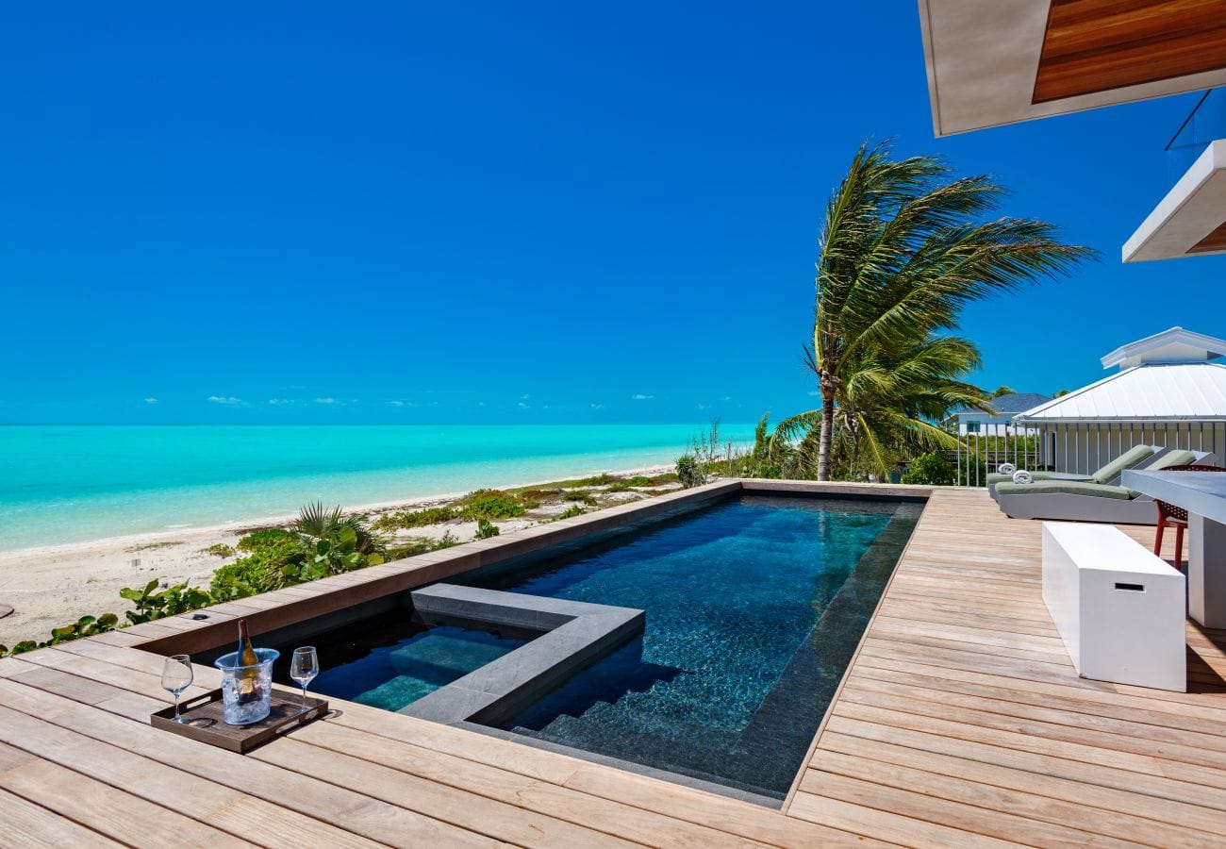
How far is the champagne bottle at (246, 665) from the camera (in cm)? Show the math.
Opposite edges: (246, 621), (247, 700)
Physical size: about 24.4 cm
Apparent size = sqrt((247 - 246)^2 + (700 - 621)^2) = 79 px
Focal length: about 620 px
Distance from the camera = focal length * physical size / apparent size = 620 * 24.4 / 79 = 191.5 cm
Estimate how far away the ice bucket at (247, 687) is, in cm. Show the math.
Opposite edges: (237, 650), (237, 726)
Physical size: about 23.2 cm
Apparent size = 726 - 650 = 76 px
Distance from the camera = focal length * physical size / apparent size = 620 * 23.2 / 76 = 189.3 cm
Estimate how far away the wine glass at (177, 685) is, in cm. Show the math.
Opposite edges: (189, 657), (173, 718)
Physical size: about 19.1 cm
Apparent size = sqrt((189 - 173)^2 + (718 - 657)^2) = 63 px
Distance from the camera = focal length * physical size / apparent size = 620 * 19.1 / 63 = 188.0 cm
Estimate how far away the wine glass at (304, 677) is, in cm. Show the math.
Opposite edges: (304, 646), (304, 709)
Physical size: about 20.6 cm
Apparent size = 709 - 646 = 63 px
Distance from the camera = focal length * physical size / apparent size = 620 * 20.6 / 63 = 202.7 cm
